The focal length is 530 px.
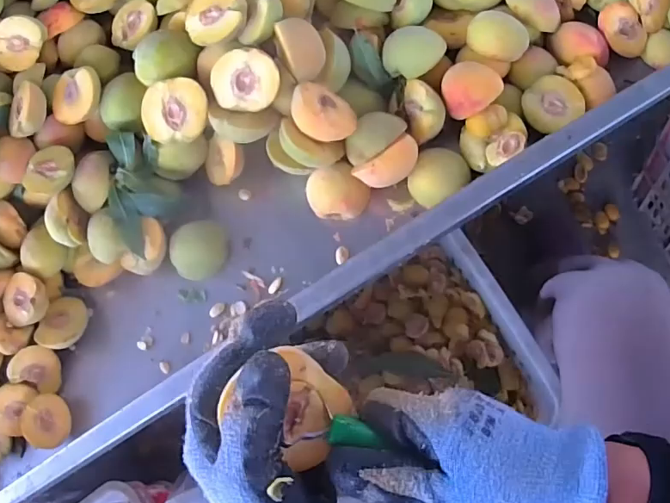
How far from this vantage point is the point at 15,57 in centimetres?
48.9

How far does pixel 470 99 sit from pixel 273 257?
0.23 metres

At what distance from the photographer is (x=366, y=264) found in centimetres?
42.7

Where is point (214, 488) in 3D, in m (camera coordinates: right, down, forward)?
(-0.057, 0.111, 0.228)

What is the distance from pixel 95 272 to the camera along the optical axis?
1.729 feet

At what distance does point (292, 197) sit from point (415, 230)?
140 millimetres

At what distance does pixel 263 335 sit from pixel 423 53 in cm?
33.8

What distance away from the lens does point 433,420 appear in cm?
23.0

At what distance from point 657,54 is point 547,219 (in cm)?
44.4

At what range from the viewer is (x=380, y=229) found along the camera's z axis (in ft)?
1.62

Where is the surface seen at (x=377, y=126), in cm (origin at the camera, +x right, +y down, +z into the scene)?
(3.9, -11.3, 47.0)

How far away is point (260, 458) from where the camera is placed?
0.717 ft

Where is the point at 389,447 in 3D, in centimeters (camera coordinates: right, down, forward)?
(2.6, 9.1, 23.5)

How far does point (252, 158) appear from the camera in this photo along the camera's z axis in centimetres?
52.9

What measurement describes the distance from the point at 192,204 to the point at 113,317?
5.85 inches

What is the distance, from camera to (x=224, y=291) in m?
0.50

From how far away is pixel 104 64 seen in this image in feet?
1.69
